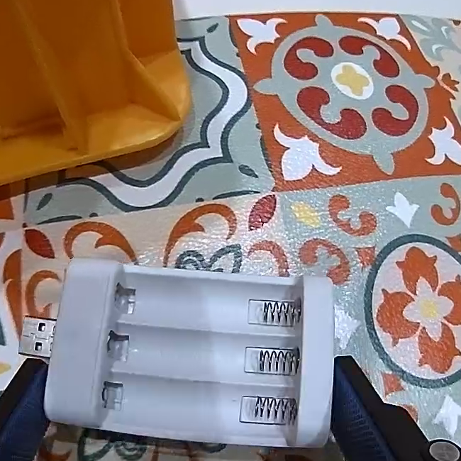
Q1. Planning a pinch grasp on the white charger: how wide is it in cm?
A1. 4.7

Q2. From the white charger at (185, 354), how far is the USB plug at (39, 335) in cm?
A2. 4.8

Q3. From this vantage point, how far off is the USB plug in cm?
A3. 12.9

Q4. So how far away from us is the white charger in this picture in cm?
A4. 11.5

